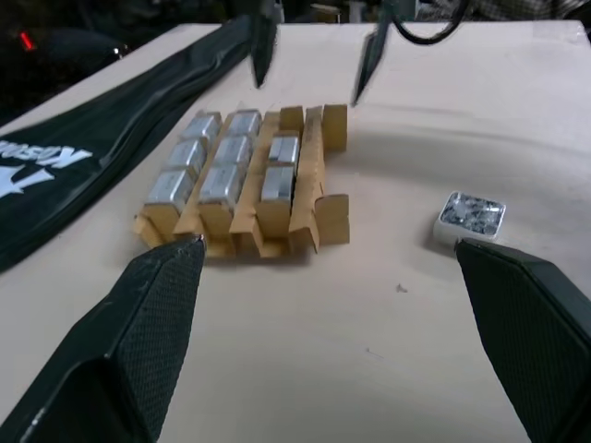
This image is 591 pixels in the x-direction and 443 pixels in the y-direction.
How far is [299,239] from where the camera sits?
263 millimetres

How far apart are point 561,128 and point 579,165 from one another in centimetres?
6.5

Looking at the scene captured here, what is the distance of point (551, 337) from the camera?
6.4cm

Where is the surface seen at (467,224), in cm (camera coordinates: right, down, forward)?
(12.2, 0.1, 25.5)

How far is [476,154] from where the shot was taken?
0.347 meters

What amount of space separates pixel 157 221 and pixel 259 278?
96mm

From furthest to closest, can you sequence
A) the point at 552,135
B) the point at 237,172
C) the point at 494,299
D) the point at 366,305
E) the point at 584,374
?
the point at 552,135 > the point at 237,172 > the point at 366,305 > the point at 494,299 > the point at 584,374

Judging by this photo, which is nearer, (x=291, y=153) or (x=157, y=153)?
(x=291, y=153)

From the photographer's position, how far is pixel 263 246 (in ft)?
0.931

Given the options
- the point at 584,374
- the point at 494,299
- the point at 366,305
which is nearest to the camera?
the point at 584,374

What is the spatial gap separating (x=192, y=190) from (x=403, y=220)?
0.571 feet

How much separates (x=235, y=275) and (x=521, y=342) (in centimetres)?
22.2

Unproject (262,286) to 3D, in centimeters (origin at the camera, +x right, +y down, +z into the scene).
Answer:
(-2.3, 4.6, 26.3)

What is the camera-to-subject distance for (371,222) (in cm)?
29.8

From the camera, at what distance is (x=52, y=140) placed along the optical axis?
40.8 cm

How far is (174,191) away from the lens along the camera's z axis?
28.7cm

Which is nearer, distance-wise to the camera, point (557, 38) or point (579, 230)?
point (579, 230)

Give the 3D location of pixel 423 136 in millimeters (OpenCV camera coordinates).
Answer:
(135, -92, 381)

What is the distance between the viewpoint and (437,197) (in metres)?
0.310

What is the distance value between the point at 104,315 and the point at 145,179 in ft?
1.139

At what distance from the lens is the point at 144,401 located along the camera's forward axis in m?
0.064

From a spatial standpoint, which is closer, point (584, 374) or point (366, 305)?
point (584, 374)

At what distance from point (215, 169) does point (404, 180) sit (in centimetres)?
16.8
